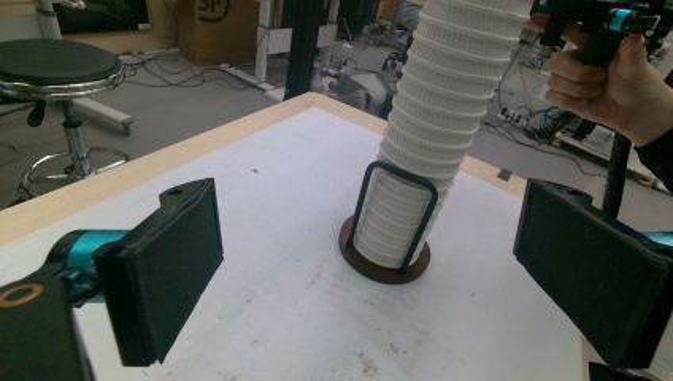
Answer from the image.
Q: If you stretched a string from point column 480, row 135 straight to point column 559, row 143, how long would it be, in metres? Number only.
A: 0.663
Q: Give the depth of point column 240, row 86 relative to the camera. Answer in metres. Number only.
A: 2.281
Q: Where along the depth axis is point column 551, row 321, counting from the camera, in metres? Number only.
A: 0.369
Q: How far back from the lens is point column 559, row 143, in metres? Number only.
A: 2.598
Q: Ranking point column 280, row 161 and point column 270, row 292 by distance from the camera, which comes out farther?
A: point column 280, row 161
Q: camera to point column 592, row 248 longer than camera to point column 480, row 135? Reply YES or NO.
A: NO
